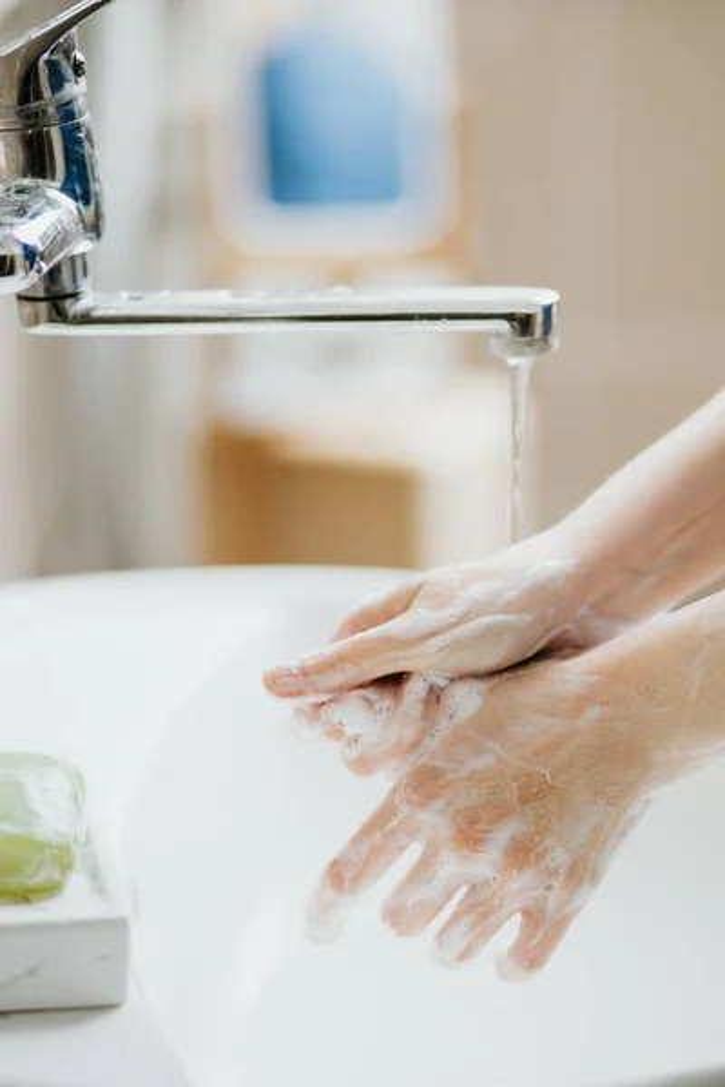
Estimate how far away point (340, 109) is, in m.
2.40
